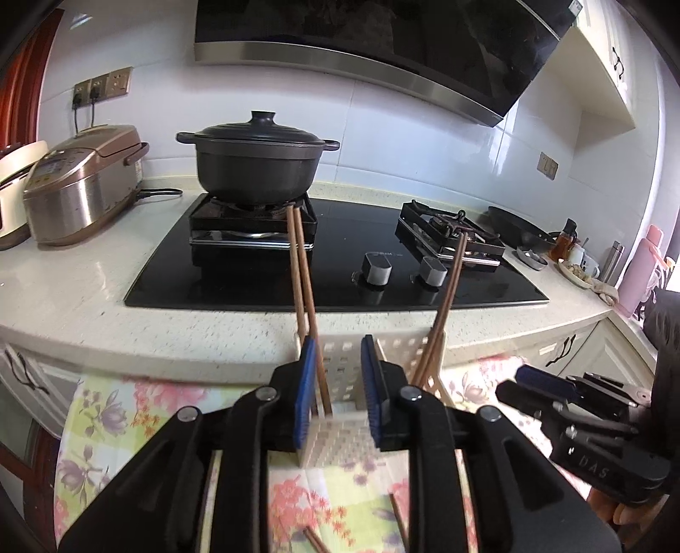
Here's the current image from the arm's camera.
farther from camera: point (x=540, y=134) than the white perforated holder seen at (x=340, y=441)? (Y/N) Y.
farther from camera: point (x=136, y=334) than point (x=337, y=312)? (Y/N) N.
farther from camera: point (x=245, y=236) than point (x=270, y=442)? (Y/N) Y.
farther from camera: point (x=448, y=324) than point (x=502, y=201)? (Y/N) N.
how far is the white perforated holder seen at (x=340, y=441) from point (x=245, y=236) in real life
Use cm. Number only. 33.7
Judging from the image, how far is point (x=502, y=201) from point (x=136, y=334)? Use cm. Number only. 122.3
